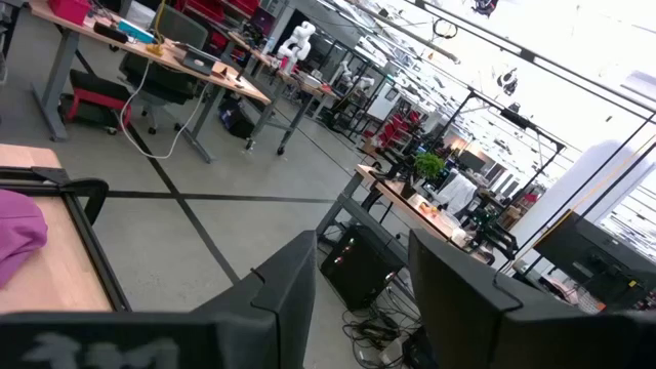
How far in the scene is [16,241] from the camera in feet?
1.798

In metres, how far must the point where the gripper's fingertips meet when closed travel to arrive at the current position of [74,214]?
0.796

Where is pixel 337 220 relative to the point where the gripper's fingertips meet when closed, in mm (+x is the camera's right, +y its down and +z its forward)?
(73, 320, 3114)

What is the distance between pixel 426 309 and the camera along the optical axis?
8.8cm

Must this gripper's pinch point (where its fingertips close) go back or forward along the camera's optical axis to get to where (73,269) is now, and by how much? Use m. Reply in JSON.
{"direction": "forward", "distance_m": 0.492}

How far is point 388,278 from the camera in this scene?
7.971 feet

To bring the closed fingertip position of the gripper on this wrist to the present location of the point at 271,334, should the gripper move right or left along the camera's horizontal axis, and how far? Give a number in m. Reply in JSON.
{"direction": "left", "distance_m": 0.020}

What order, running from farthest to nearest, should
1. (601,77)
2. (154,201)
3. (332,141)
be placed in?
(332,141) > (601,77) > (154,201)

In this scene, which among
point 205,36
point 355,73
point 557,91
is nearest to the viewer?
point 205,36

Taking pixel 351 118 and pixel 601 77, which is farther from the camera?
pixel 351 118

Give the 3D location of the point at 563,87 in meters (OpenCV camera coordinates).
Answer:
(2.920, -1.227, 4.085)

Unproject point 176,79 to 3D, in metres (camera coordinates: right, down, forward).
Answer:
(-1.336, -0.935, 2.887)

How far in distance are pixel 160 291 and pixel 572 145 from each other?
4642 mm

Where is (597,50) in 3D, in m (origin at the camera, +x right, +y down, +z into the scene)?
(2.900, -1.464, 3.543)

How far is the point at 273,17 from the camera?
4.749m

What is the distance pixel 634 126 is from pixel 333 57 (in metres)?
4.022

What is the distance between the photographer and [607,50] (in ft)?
11.468

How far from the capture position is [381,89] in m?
5.499

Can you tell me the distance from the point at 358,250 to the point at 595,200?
2.853 m

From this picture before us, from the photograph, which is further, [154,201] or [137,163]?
[137,163]

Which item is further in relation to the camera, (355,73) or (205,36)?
(355,73)

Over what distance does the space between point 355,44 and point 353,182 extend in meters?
3.542

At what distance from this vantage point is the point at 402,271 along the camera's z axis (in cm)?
264.6

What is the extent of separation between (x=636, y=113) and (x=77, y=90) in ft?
16.845

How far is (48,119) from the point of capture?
221.3cm

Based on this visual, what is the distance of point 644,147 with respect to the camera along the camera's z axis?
3.411m

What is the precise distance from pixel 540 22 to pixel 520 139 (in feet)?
4.504
